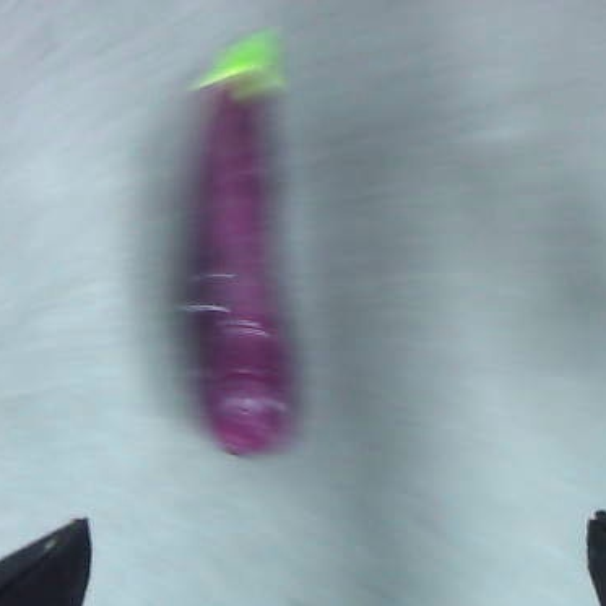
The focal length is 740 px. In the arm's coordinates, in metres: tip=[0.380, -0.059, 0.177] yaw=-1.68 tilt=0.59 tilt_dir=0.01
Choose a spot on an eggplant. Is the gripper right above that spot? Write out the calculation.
Eggplant: at (241, 353)
Spot straight below the gripper: (375, 551)
Gap right in the picture ≈ -0.047 m
Gap up in the picture ≈ 0.071 m
Picture right, in the arm's axes = (cos(yaw), sin(yaw)) = (cos(-1.68), sin(-1.68)) = (-0.109, -0.994)
Picture up, in the arm's axes = (-sin(yaw), cos(yaw)) = (0.994, -0.109)
Move = gap right × picture right + gap up × picture up = -0.047 × (-0.109, -0.994) + 0.071 × (0.994, -0.109) = (0.076, 0.039) m
Goal = tip + move = (0.380, -0.059) + (0.076, 0.039) = (0.456, -0.020) m
Length of the move = √(0.076² + 0.039²) = 0.085 m
Lined up (within 0.02 m)? 0.085 ≥ 0.02, so no
